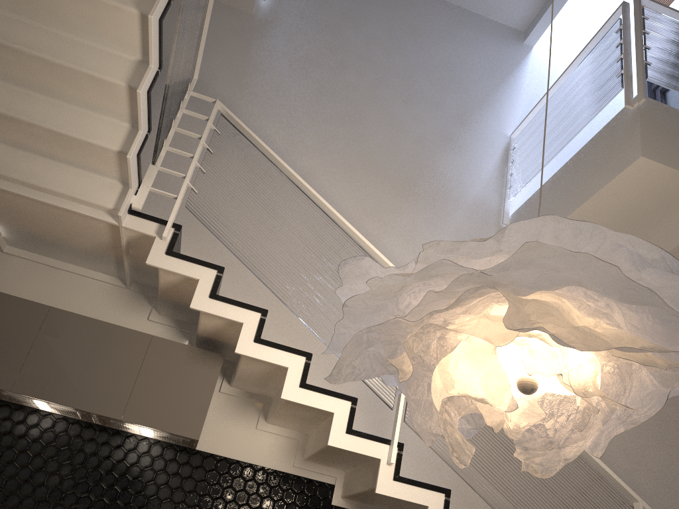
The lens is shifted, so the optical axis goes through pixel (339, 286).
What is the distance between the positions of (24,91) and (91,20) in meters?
0.57

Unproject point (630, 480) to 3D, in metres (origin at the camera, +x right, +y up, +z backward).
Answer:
(2.20, -1.46, -4.42)

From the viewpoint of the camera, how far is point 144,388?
339cm

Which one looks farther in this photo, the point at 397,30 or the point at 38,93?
the point at 397,30

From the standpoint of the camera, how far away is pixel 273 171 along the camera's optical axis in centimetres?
352

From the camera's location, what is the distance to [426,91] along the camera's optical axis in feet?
18.0

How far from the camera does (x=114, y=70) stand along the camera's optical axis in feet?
9.14

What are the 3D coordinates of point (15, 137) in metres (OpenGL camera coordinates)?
(-1.67, 0.77, -3.03)

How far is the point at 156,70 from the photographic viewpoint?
2885 millimetres

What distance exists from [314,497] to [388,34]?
426cm

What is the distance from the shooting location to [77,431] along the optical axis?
3520mm

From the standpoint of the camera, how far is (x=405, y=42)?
5.66 meters

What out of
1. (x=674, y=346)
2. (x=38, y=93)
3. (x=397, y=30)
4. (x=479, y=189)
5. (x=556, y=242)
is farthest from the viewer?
(x=397, y=30)

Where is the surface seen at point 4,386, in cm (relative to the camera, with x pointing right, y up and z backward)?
(-182, -54, -320)

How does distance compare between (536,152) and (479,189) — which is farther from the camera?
(479,189)

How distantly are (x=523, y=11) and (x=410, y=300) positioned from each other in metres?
5.52

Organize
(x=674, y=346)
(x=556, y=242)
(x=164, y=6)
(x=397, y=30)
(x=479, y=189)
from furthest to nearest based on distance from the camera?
(x=397, y=30) > (x=479, y=189) > (x=164, y=6) > (x=674, y=346) > (x=556, y=242)

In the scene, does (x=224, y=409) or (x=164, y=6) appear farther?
(x=224, y=409)

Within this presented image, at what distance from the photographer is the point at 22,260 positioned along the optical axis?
3.85 metres

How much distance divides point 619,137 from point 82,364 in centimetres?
360

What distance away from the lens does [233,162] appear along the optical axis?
11.4ft

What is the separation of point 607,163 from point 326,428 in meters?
2.50

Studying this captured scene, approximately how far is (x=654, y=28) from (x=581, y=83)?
23.1 inches
